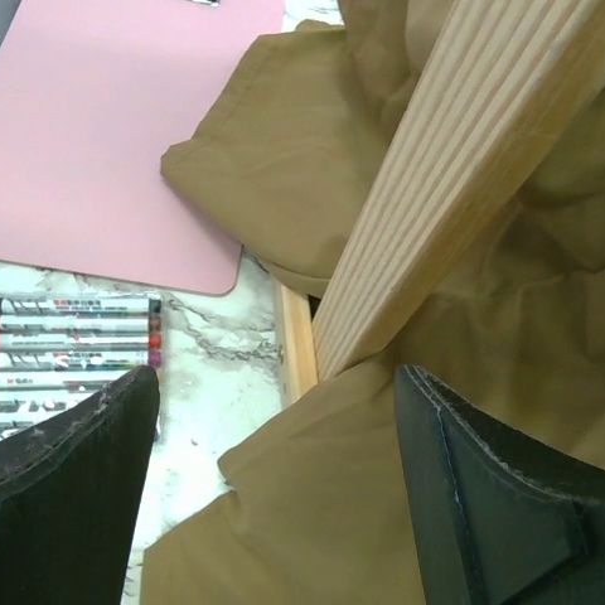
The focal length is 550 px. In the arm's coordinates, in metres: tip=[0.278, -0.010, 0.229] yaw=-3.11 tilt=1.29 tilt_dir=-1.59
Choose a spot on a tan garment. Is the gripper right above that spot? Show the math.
Tan garment: at (540, 330)
Spot straight below the gripper: (246, 463)
Error right in the picture ≈ 0.123 m
Error up in the picture ≈ 0.044 m
Picture right, in the arm's axes = (cos(yaw), sin(yaw)) = (cos(-3.11), sin(-3.11)) = (-1.000, -0.032)
Picture up, in the arm's axes = (-sin(yaw), cos(yaw)) = (0.032, -1.000)
Move = error right · picture right + error up · picture up = 0.123 · (-1.000, -0.032) + 0.044 · (0.032, -1.000) = (-0.122, -0.048) m
Goal = tip + move = (0.278, -0.010) + (-0.122, -0.048) = (0.156, -0.058) m
Distance to move = √((-0.122)² + (-0.048)²) = 0.131 m
Lined up (within 0.02 m)? 0.131 ≥ 0.02, so no
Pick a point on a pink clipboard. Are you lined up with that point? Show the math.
Pink clipboard: at (114, 68)
Spot straight below the gripper: (246, 463)
Error right in the picture ≈ -0.116 m
Error up in the picture ≈ 0.316 m
Picture right, in the arm's axes = (cos(yaw), sin(yaw)) = (cos(-3.11), sin(-3.11)) = (-1.000, -0.032)
Picture up, in the arm's axes = (-sin(yaw), cos(yaw)) = (0.032, -1.000)
Move = error right · picture right + error up · picture up = -0.116 · (-1.000, -0.032) + 0.316 · (0.032, -1.000) = (0.126, -0.312) m
Goal = tip + move = (0.278, -0.010) + (0.126, -0.312) = (0.404, -0.322) m
Distance to move = √(0.126² + (-0.312)²) = 0.336 m
Lined up (within 0.02 m)? 0.336 ≥ 0.02, so no
